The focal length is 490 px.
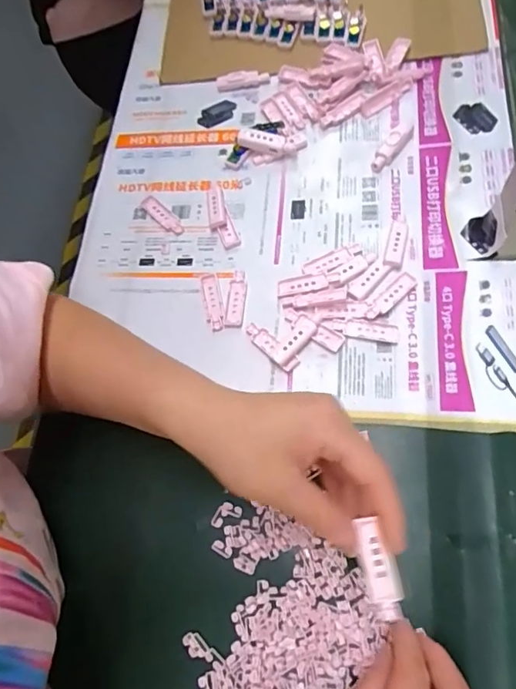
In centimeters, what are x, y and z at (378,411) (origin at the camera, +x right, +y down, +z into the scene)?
(9.4, 5.2, 37.6)

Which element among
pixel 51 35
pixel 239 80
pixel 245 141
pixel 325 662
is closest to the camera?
pixel 325 662

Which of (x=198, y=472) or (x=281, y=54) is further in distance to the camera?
(x=281, y=54)

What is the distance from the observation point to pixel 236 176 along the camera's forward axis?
1.614 feet

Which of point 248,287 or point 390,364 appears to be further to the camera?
point 248,287

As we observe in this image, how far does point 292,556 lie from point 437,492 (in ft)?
0.38

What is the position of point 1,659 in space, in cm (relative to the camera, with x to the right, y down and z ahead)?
(-11.8, 14.6, 22.5)

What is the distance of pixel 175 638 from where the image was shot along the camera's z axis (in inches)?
13.05

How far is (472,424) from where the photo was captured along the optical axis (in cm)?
36.1

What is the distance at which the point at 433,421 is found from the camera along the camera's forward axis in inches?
14.41

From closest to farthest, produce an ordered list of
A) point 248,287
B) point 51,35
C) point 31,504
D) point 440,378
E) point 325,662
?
point 325,662 → point 31,504 → point 440,378 → point 248,287 → point 51,35

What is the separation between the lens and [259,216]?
468 mm

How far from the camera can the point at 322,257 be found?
0.43m

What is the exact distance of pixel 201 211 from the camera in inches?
18.86

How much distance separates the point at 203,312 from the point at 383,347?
15.7cm

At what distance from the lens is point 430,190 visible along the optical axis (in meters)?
0.45

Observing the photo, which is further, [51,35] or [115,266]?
[51,35]

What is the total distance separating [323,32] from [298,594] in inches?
21.84

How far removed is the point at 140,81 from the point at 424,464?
502 mm

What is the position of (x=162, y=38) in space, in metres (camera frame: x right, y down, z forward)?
(-0.112, -0.359, 0.609)

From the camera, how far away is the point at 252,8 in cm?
58.7

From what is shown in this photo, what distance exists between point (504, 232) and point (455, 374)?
0.374 ft
